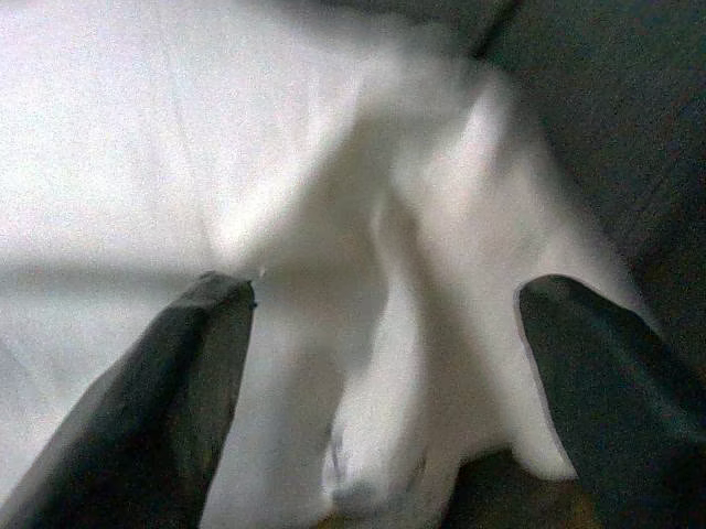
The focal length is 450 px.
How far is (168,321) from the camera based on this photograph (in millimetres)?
73

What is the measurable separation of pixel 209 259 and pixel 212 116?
0.056 metres

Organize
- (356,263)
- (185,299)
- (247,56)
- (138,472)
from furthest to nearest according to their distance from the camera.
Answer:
(247,56)
(356,263)
(185,299)
(138,472)

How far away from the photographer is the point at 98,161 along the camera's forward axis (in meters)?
0.135

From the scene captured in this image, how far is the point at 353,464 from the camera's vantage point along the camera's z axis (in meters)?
0.151

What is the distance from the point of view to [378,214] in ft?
0.471

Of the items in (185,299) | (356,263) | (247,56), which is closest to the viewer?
(185,299)

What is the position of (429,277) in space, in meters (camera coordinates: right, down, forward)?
(0.024, 0.005, 0.146)

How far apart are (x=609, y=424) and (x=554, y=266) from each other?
82 millimetres

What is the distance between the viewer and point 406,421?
0.146 metres

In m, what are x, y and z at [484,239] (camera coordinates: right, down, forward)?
(0.042, -0.007, 0.145)

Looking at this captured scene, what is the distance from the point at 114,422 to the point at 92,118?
4.81 inches

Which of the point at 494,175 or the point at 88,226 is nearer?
the point at 88,226

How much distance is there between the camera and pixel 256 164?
136mm

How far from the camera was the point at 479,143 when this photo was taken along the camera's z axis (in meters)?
0.146

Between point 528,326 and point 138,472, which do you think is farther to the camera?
point 528,326

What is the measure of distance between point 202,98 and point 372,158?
6.2cm

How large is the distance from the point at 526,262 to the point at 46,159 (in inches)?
5.90

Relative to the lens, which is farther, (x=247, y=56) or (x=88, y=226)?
(x=247, y=56)

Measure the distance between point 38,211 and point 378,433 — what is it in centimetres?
12.0

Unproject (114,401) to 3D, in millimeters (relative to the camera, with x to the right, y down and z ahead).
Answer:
(-32, 19, 60)

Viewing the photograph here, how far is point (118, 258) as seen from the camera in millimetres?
117

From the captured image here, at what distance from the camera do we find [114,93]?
0.501 feet
